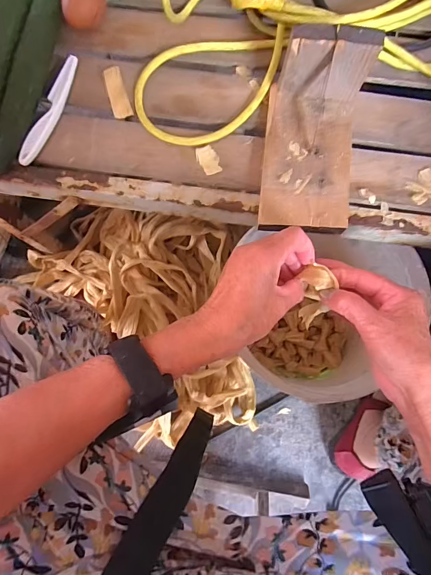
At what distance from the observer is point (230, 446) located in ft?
2.147

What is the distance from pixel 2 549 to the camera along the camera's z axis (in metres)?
0.248

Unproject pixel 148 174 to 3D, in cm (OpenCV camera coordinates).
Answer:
(-7.1, -12.0, 37.6)

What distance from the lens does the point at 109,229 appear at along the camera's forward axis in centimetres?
68.9

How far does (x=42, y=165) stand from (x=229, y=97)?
21.6 cm

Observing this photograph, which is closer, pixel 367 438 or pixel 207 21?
pixel 207 21

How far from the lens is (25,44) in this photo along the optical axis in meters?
0.379

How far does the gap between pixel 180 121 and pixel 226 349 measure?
0.263 meters

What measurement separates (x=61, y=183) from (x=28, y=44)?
155 mm

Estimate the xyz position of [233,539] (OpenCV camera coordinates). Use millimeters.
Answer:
(15, 204, 289)

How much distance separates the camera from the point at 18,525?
253 mm

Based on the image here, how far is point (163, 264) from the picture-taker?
624 millimetres

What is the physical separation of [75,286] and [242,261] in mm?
479

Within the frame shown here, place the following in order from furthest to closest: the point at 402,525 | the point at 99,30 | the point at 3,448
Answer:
the point at 99,30 → the point at 402,525 → the point at 3,448

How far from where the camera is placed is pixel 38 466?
0.222 meters

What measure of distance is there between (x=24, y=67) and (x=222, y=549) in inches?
19.72

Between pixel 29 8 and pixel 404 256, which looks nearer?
pixel 29 8

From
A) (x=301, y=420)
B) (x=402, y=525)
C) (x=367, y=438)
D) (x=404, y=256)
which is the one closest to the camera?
(x=402, y=525)

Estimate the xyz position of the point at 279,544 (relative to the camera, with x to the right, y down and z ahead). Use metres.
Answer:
(0.052, 0.208, 0.289)

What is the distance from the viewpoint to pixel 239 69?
400mm

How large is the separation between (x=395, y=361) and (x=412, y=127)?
0.878 feet

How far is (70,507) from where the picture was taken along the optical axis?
267mm
